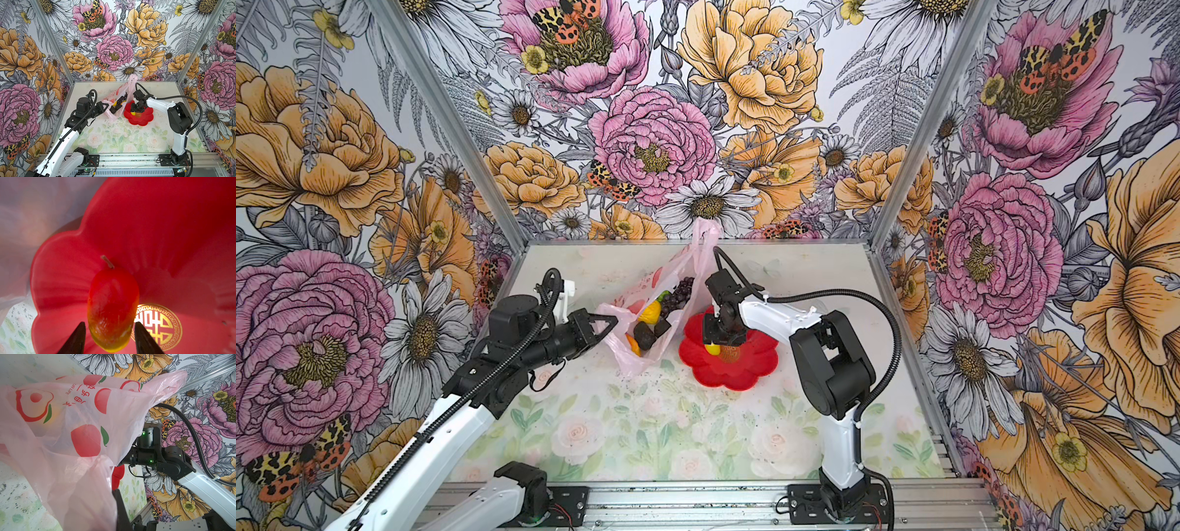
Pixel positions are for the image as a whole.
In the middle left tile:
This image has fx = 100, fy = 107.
<question>What move in the plane at right angles to the fingers makes the tool tip face the red-yellow fruit at (112, 300) head-on (centimetres)?</question>
<answer>0.3 to the right and 2.9 up</answer>
